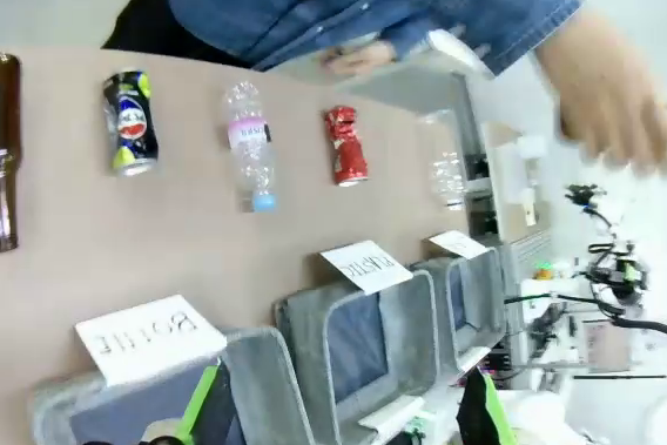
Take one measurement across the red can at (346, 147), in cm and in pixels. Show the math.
True size ≈ 13.4 cm
Edges: (340, 105), (352, 184)
Size in pixels = √((352 - 340)² + (184 - 105)²) = 80 px
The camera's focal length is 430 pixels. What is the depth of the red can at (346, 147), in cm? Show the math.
Distance from the camera = focal length · true size / size in pixels = 430 · 13.4 / 80 = 72.0 cm
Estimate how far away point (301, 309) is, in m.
0.56
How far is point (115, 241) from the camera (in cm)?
43.4
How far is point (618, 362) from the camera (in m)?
2.21
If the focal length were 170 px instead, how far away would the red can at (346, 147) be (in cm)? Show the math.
Distance from the camera = focal length · true size / size in pixels = 170 · 13.4 / 80 = 28.5 cm
